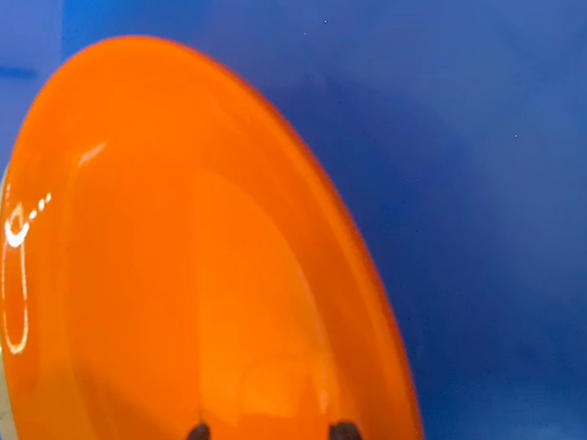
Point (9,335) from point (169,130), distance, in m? 0.090 m
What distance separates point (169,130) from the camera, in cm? 13.9 cm
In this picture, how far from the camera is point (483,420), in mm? 116 mm
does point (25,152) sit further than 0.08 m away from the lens yes
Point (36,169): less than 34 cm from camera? yes
